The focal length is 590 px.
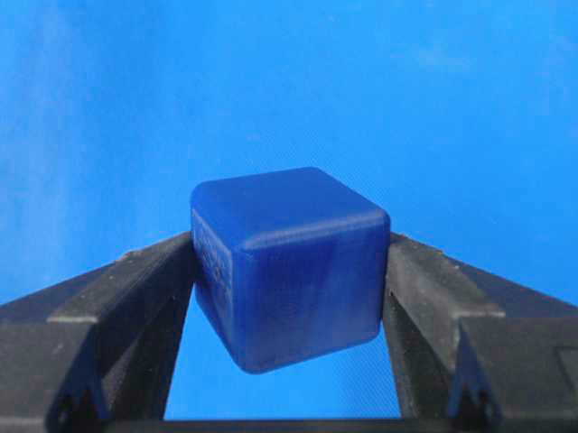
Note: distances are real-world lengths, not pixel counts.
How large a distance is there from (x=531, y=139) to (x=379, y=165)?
0.265 ft

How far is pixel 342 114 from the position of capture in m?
0.293

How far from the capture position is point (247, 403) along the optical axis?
25.8 centimetres

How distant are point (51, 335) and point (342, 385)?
19.7 centimetres

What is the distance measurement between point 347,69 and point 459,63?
60 millimetres

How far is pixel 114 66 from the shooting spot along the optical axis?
0.288 meters

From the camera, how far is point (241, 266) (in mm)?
124

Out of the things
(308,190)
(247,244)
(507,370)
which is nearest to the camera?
(507,370)

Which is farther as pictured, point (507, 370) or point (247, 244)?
point (247, 244)

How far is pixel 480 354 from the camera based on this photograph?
0.079 meters

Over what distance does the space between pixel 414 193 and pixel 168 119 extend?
12.4 centimetres

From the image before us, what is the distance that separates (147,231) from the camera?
0.887ft

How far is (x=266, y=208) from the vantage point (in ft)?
0.452

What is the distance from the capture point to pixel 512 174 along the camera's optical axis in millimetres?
293

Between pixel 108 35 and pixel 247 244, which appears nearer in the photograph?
pixel 247 244

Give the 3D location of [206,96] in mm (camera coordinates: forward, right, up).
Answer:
(289, -39, 63)

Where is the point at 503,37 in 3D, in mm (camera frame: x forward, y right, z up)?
(311, 115, 99)

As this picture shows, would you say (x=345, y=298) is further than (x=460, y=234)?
No

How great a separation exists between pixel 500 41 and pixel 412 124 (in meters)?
0.070

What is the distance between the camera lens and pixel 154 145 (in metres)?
0.280

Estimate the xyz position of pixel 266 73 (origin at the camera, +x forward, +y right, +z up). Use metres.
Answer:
(0.294, -0.009, 0.076)

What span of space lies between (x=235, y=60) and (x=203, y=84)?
0.020 meters

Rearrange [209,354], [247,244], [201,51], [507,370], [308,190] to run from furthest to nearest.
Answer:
1. [201,51]
2. [209,354]
3. [308,190]
4. [247,244]
5. [507,370]
